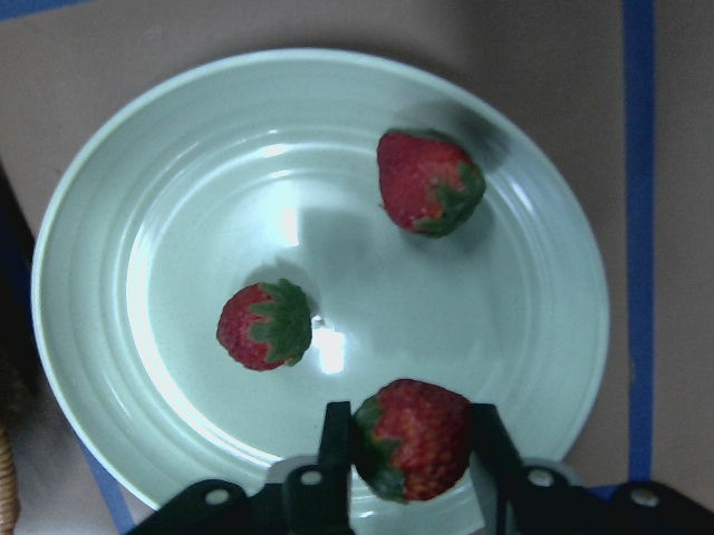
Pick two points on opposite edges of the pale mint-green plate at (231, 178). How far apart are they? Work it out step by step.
True size ≈ 18.6 cm
Edges: (33, 299), (591, 233)
Size in the image = sqrt((591 - 33)^2 + (299 - 233)^2) = 562 px
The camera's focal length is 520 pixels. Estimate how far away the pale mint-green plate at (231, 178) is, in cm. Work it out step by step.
Depth = focal length * true size / size in the image = 520 * 18.6 / 562 = 17.2 cm
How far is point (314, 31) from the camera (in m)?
0.170
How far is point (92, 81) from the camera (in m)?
0.177
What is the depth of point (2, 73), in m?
0.177
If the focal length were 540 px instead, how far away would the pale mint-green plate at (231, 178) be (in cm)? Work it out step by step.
Depth = focal length * true size / size in the image = 540 * 18.6 / 562 = 17.9 cm
